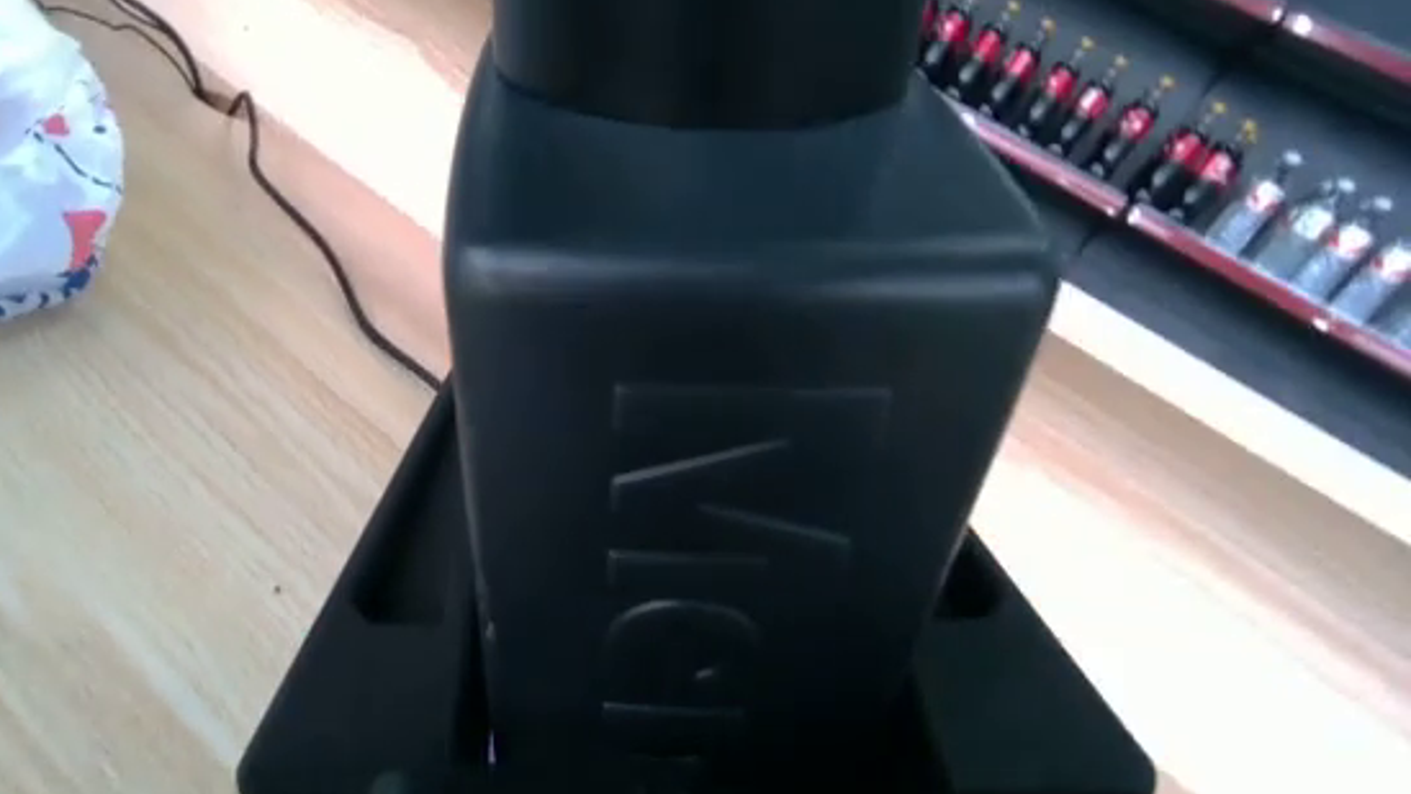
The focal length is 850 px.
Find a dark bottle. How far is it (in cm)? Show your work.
Pixel: (718, 271)
Edge pixels: (456, 368), (1029, 368)
Size in pixels = 1029 - 456 = 573 px
Physical size ≈ 3.6 cm
Distance = focal length · physical size / size in pixels = 850 · 3.6 / 573 = 5.3 cm
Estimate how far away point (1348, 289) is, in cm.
169.2
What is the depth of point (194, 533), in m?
0.25
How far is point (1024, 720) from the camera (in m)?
0.07
